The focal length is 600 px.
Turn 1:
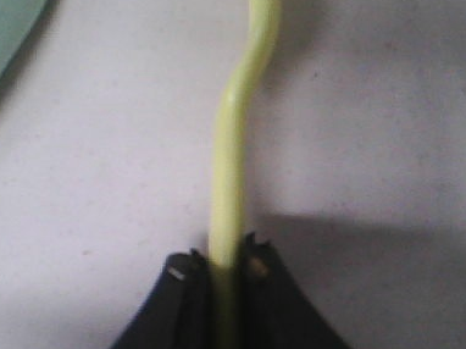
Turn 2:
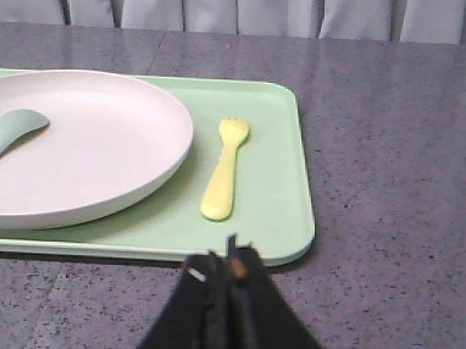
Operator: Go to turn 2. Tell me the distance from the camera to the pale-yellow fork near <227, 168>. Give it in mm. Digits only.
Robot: 472
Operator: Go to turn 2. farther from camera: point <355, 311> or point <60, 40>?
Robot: point <60, 40>
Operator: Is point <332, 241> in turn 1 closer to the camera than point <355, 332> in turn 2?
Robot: Yes
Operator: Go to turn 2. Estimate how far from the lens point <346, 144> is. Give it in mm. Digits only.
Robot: 527
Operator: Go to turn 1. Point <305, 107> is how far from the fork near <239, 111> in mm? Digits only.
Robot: 16
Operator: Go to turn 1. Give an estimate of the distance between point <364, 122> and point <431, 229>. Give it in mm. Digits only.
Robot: 27
